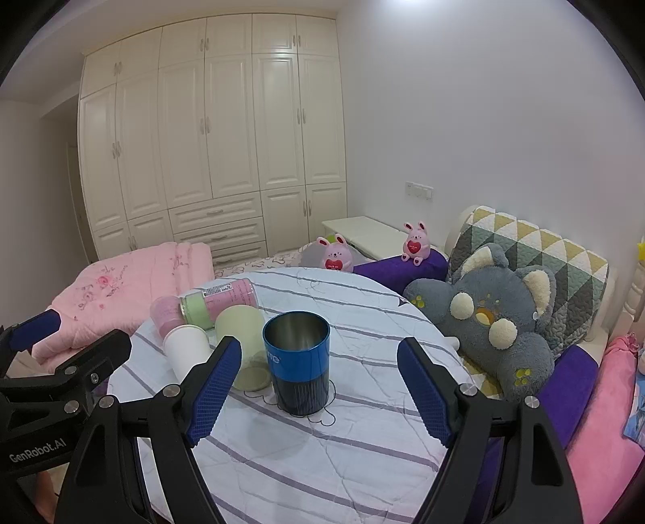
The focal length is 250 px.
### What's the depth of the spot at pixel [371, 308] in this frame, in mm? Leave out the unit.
443

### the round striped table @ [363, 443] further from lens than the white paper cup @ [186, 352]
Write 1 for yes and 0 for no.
0

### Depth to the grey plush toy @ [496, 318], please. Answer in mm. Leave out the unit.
604

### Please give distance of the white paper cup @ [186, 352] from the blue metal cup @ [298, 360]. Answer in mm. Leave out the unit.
162

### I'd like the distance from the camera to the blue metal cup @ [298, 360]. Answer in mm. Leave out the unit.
217

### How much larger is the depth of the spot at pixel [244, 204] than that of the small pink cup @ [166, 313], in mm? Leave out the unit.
1583

